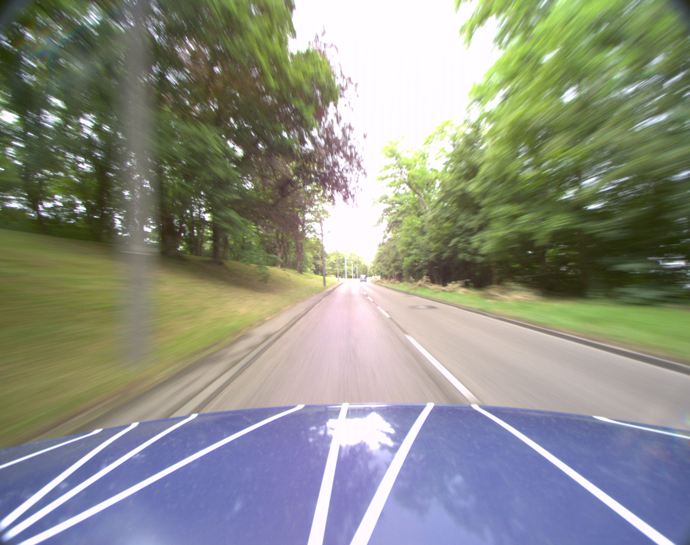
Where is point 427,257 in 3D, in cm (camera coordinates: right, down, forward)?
(735, -134, 2227)

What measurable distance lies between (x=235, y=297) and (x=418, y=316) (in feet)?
27.7

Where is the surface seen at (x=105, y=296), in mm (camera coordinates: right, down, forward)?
(-6343, 640, 6690)

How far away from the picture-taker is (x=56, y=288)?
6171mm

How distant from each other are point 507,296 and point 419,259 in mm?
17589

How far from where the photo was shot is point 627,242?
284 inches

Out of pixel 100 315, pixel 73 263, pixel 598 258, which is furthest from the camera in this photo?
pixel 598 258

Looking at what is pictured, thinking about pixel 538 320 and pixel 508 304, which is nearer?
pixel 538 320

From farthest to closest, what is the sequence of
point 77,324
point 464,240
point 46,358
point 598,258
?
point 464,240, point 598,258, point 77,324, point 46,358

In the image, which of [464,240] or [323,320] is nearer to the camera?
[323,320]

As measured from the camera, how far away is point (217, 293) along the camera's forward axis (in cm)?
1151

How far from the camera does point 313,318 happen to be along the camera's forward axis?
10079 mm

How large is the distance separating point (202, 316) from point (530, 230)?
11.1 m

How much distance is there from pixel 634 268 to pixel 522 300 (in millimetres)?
2964

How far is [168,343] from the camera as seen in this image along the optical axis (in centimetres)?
540

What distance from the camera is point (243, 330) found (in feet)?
24.1

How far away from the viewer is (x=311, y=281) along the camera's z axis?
123ft

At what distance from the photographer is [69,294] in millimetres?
6118

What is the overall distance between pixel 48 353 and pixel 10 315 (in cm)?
148

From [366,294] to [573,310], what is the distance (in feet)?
49.2

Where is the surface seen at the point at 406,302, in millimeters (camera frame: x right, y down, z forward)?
(3639, 1776, 14765)

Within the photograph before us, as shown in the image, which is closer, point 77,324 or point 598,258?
point 77,324

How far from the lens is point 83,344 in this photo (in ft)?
14.9
